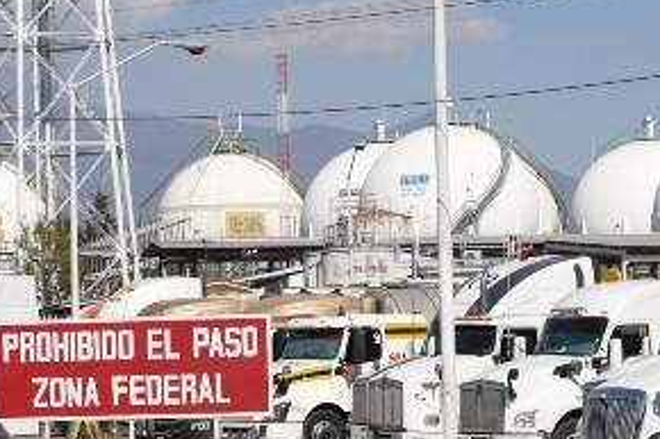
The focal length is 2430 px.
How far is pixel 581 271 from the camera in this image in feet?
129

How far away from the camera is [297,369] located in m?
40.2

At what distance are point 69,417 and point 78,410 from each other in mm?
190

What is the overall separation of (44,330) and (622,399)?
257 inches

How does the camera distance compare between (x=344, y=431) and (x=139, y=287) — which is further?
(x=139, y=287)

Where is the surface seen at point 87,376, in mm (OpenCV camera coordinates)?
(-2772, 1796, 27796)

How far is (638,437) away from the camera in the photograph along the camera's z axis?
26.1m

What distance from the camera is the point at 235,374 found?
2783 cm

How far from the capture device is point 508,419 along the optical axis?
33505mm

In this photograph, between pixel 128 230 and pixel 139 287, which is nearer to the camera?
pixel 139 287

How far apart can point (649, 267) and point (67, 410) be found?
163 feet

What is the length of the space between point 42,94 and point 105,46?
3.77 metres

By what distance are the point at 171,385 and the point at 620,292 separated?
9.23 meters

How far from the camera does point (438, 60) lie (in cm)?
2890

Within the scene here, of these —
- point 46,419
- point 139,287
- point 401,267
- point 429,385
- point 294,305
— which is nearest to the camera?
point 46,419

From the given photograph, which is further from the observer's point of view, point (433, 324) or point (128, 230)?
point (128, 230)

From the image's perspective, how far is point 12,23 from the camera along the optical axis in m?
69.3

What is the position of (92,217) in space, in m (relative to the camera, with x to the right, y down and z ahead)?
(-7.28, -0.07, 74.37)

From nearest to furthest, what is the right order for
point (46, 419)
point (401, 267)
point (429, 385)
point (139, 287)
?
point (46, 419) < point (429, 385) < point (139, 287) < point (401, 267)

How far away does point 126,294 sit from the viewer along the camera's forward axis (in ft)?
179

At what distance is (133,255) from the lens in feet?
241

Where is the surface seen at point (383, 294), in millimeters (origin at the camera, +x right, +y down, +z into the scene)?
(971, 1365, 44205)

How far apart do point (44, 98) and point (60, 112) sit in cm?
76
